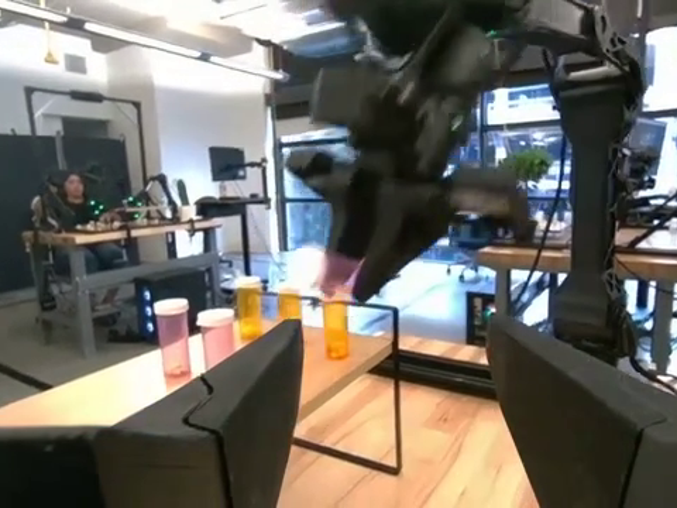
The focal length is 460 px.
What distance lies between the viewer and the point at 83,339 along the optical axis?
3.06 meters

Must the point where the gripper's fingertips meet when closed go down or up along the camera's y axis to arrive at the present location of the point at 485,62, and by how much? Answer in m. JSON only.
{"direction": "up", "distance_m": 0.151}

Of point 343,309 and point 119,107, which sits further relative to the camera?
point 119,107

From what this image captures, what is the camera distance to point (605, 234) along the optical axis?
518mm

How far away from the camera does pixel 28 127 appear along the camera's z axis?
379.3cm

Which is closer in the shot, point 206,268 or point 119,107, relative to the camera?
point 206,268

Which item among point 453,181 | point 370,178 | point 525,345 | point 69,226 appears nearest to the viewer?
point 525,345

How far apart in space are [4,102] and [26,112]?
0.483 feet

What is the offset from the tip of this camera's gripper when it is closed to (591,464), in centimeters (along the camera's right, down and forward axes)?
(2.4, 1.1, -4.4)

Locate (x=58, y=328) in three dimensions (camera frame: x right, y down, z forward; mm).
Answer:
(-2175, 577, 3588)

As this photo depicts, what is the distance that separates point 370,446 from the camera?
0.53 metres

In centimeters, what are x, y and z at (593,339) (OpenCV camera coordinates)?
(30.5, 10.2, 53.4)

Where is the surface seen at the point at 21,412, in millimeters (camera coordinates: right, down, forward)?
(-224, 112, 326)

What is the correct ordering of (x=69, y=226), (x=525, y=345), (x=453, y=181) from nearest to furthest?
(x=525, y=345) < (x=453, y=181) < (x=69, y=226)

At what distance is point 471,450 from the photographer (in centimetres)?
50.8

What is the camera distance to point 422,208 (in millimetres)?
280

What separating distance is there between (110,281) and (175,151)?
1476 mm

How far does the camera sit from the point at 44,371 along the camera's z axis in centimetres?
280.8

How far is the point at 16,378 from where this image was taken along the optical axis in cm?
272.2

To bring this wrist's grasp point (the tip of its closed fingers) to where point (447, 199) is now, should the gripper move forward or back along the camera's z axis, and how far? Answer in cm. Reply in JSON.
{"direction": "forward", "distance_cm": 16.6}

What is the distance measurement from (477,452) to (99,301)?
11.296 ft

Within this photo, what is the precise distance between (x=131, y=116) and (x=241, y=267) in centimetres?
165.5

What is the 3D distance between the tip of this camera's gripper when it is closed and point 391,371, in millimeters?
627

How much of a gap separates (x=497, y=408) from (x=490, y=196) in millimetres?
428

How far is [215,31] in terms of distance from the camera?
428.8 centimetres

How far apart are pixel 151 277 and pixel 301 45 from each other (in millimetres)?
2620

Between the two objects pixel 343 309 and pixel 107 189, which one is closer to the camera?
pixel 343 309
